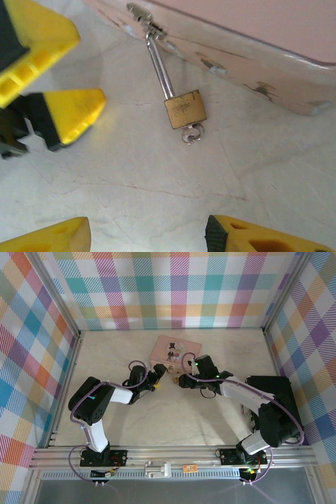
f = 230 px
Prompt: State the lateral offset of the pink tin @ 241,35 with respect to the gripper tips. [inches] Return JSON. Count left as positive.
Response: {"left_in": -1.7}

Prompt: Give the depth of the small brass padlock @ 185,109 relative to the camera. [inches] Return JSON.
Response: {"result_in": 7.5}

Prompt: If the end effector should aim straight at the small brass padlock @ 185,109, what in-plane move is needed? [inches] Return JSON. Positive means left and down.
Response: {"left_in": -1.2, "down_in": -0.5}

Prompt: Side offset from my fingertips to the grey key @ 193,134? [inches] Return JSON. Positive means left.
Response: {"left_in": -1.6}

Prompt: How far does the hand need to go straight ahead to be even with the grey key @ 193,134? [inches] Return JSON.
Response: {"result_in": 4.5}

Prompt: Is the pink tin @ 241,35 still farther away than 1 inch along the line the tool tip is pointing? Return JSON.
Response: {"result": true}

